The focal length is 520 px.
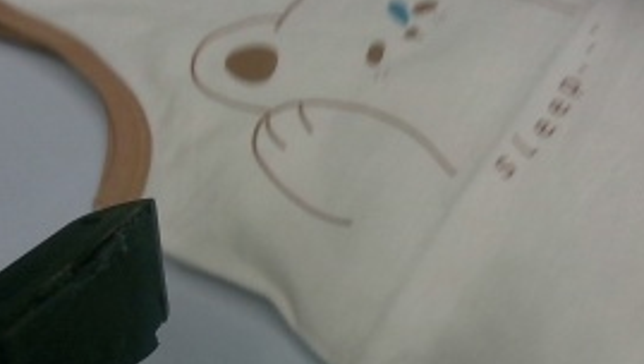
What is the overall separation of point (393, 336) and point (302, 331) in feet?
0.09

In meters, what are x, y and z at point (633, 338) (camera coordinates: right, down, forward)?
(0.093, 0.047, 0.145)

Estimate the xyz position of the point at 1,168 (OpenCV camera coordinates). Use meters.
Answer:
(-0.108, -0.004, 0.187)

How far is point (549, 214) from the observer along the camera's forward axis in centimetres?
17.1

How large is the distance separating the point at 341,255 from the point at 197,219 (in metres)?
0.05

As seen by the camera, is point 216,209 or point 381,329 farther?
point 216,209

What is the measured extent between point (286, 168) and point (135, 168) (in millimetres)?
51

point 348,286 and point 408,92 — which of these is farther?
point 408,92

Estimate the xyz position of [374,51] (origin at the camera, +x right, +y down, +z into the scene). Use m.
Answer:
(0.023, -0.055, 0.220)

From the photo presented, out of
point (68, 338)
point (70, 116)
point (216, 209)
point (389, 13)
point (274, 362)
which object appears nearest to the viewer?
point (68, 338)

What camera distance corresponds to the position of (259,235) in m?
0.17

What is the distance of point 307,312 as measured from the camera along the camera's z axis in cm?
15.3

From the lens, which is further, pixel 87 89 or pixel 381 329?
pixel 87 89

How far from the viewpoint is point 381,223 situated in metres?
0.17

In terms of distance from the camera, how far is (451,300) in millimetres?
153

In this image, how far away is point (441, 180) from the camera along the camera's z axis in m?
0.18

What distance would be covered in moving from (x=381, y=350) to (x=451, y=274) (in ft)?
0.11

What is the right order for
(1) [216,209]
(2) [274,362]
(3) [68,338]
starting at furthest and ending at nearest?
(1) [216,209]
(2) [274,362]
(3) [68,338]

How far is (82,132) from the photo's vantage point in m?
0.20

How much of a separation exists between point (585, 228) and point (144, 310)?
144mm

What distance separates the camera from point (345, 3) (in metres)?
0.24

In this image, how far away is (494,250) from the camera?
6.42 inches

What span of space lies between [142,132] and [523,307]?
14.3 cm
